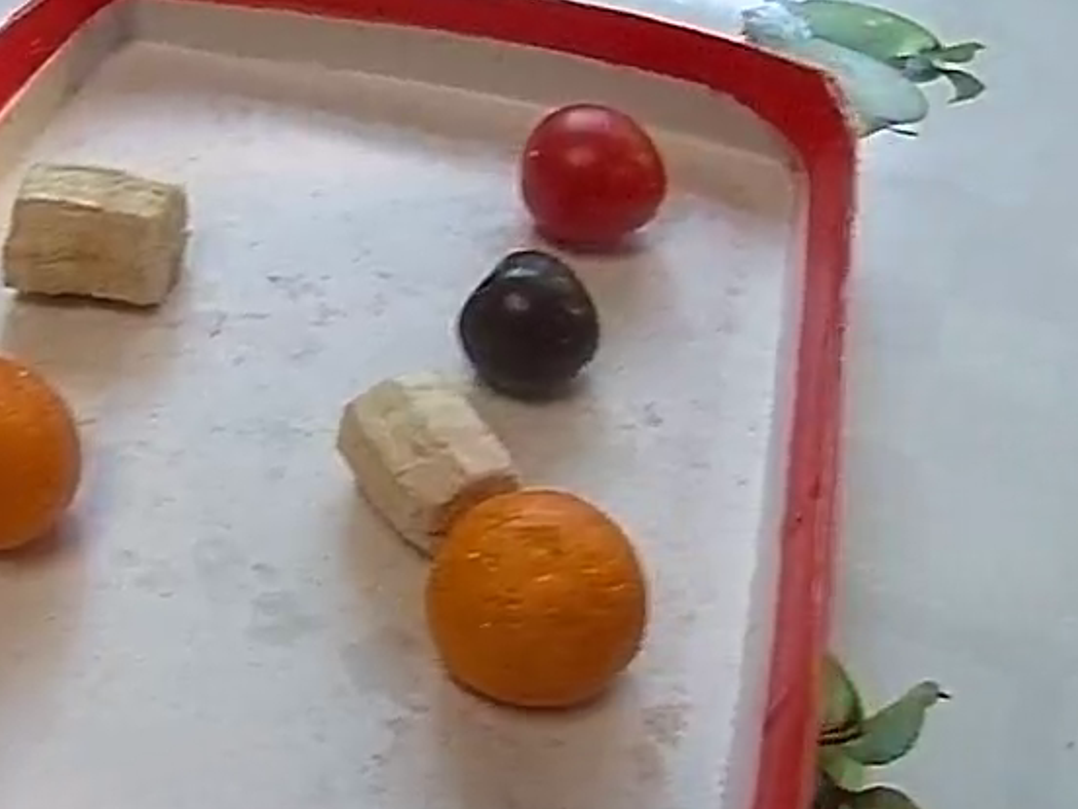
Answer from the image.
Am I right that the red round fruit located at <591, 172> is wider than 20mm? Return a boolean.
true
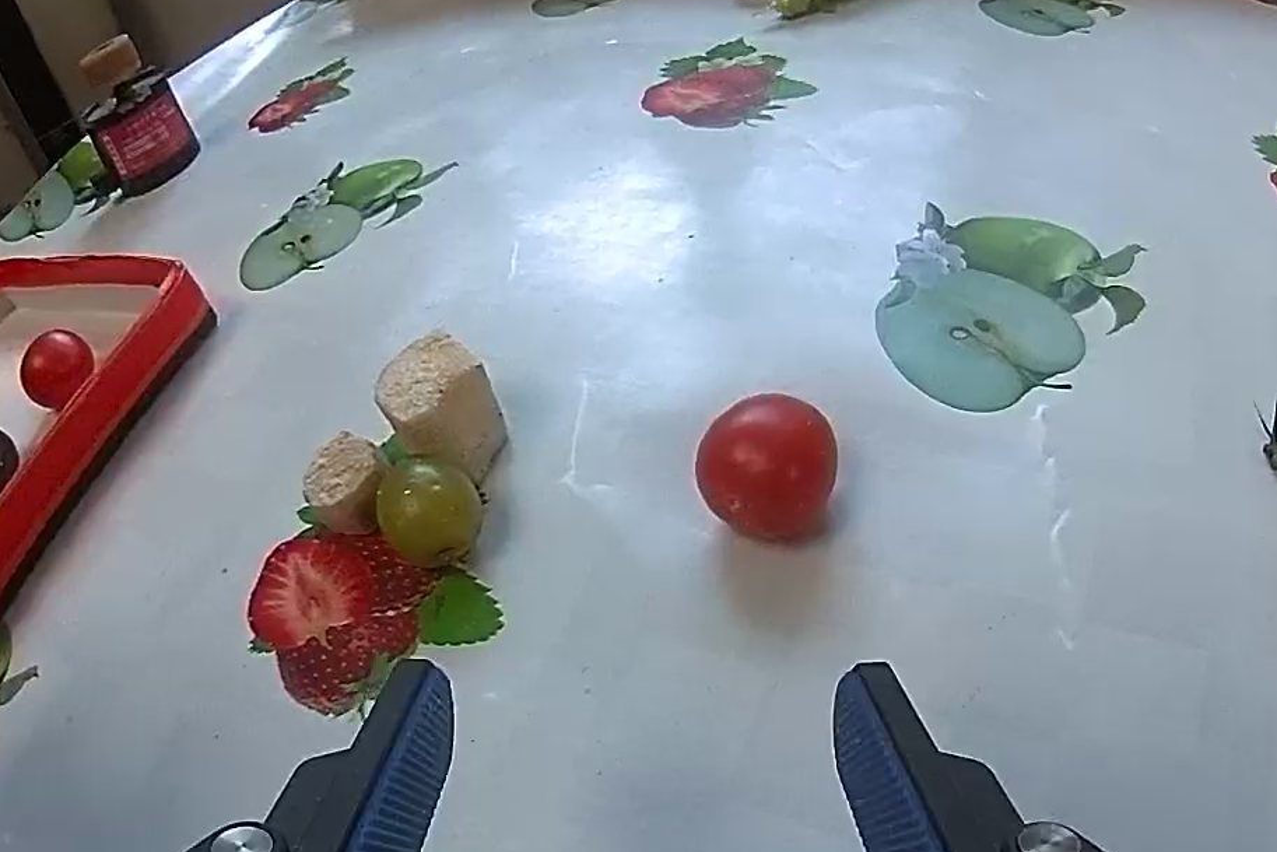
Am I right that the glossy red round tomato-like fruit located at <767, 462> is wider than 70mm? Return a boolean.
false
